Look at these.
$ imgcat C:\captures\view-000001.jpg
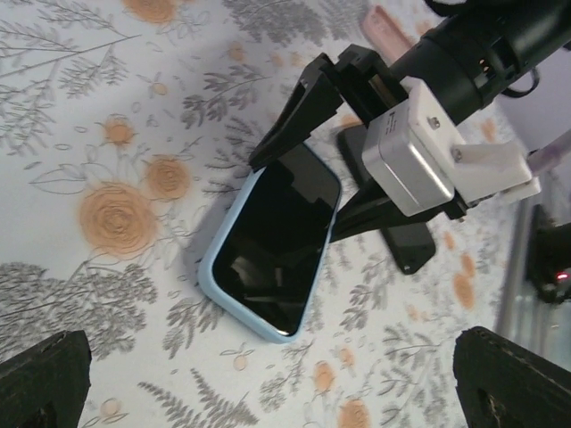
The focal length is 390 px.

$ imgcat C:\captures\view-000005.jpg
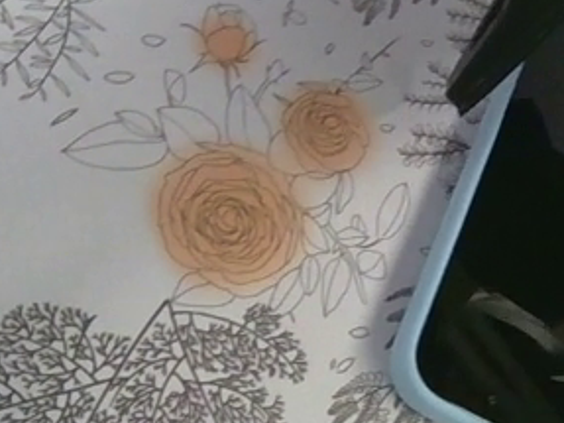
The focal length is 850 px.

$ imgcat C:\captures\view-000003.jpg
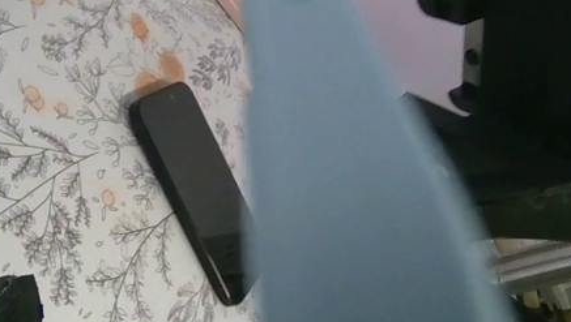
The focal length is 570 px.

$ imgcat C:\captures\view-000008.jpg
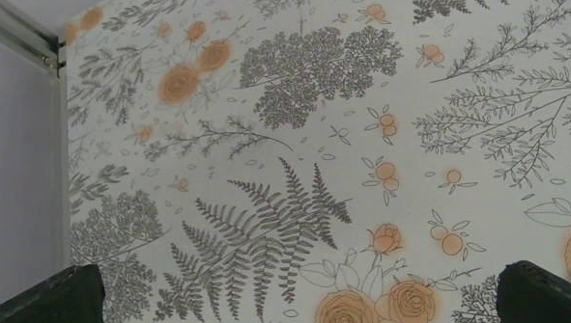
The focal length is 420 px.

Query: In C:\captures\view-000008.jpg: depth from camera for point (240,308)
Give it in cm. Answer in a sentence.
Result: As far as I can tell, point (240,308) is 28.4 cm from the camera.
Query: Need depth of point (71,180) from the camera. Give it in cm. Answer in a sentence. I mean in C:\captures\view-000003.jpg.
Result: The image puts point (71,180) at a depth of 28.8 cm.
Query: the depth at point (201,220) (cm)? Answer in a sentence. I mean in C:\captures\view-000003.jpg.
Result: The distance from the camera to point (201,220) is 36.8 cm.
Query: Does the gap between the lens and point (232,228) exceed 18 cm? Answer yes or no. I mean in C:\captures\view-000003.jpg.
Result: yes
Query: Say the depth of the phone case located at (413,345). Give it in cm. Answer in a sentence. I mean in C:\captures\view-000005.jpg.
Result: The phone case located at (413,345) appears at a camera distance of 22.9 cm.
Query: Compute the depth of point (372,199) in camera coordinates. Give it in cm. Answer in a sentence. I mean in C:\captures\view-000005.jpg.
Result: Along the camera's viewing axis, point (372,199) is 25.3 cm out.
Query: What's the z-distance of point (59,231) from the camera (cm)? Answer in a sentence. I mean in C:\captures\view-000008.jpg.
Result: Point (59,231) sits 38.6 cm from the camera.
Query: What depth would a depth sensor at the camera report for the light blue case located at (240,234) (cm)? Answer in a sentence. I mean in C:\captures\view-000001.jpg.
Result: The distance between the lens and the light blue case located at (240,234) is 23.4 cm.
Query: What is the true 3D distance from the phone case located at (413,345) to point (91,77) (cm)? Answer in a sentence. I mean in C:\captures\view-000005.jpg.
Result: The Euclidean distance from the phone case located at (413,345) to point (91,77) measures 11.1 cm.
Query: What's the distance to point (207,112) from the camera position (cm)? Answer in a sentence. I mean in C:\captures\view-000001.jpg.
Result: Looking through the camera, point (207,112) is about 27.0 cm away.
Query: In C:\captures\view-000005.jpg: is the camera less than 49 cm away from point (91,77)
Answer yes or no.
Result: yes
